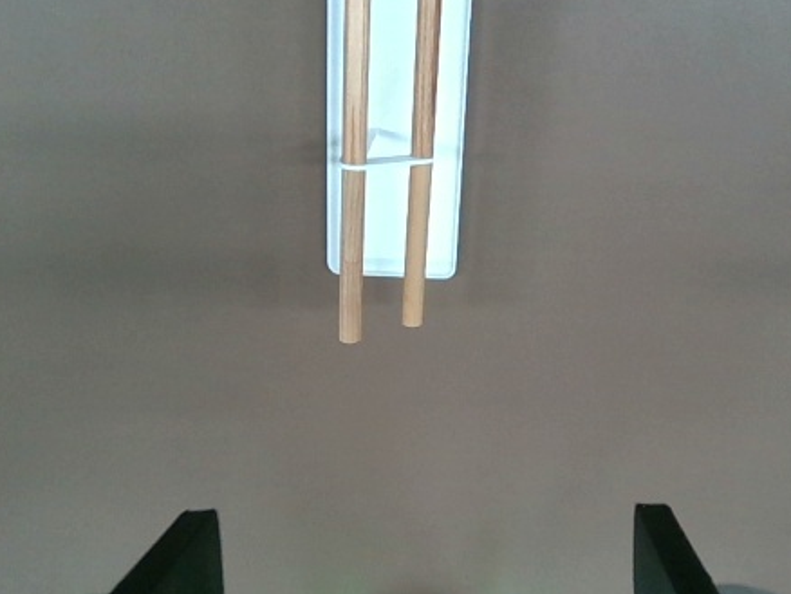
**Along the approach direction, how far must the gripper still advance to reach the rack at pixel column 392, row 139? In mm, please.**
391 millimetres

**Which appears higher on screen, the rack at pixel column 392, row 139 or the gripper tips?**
the rack at pixel column 392, row 139

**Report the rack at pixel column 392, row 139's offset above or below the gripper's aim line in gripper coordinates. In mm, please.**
up by 118 millimetres

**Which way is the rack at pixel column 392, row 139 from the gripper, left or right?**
left

